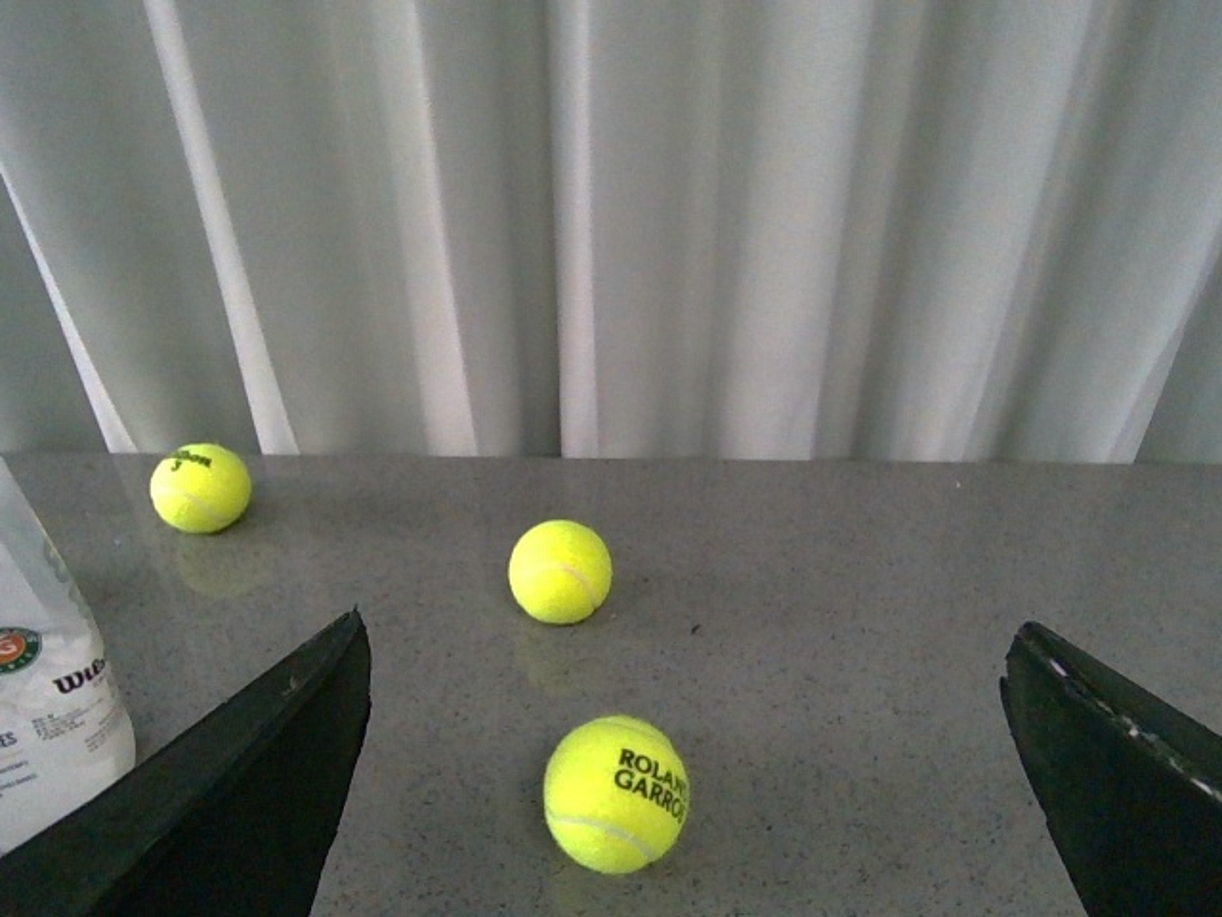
1. distance camera the ball at (617,791)
I need it in m.
about 0.332 m
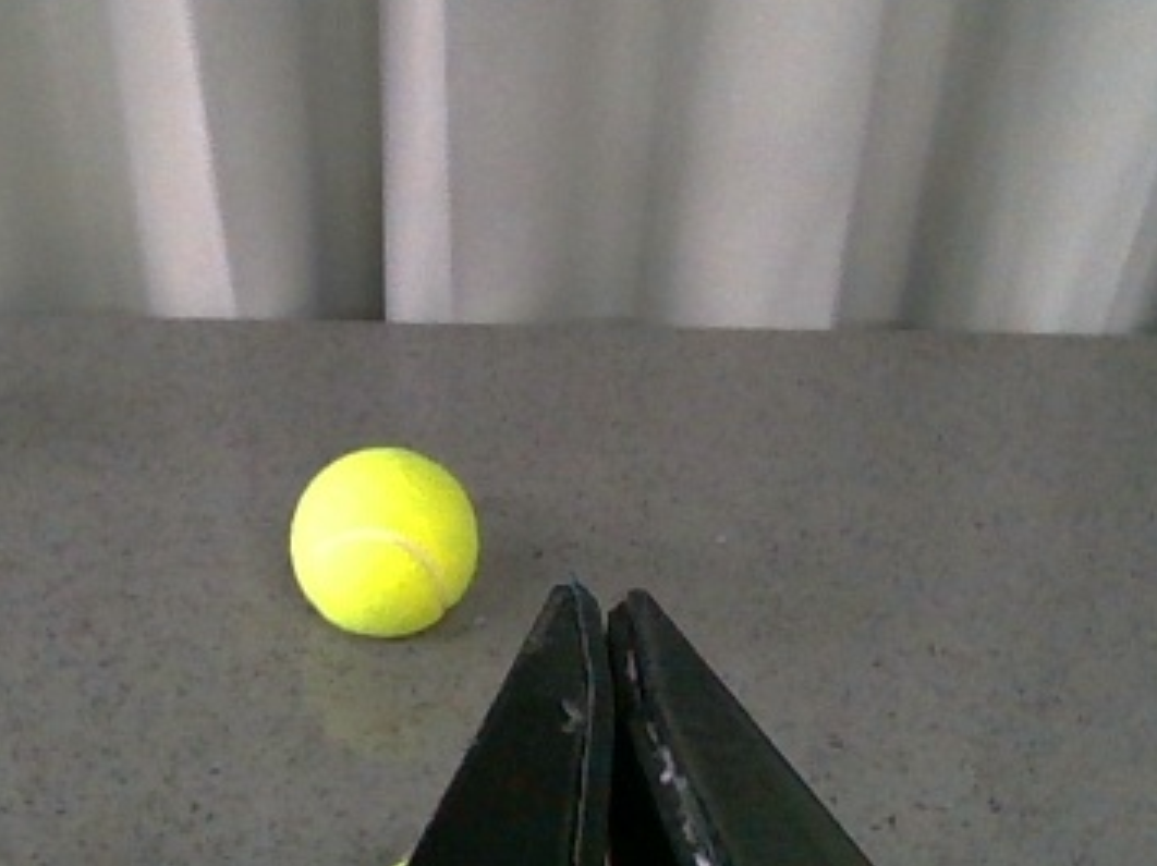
2. distance camera the ball at (387,527)
I need it in m.
about 0.448 m
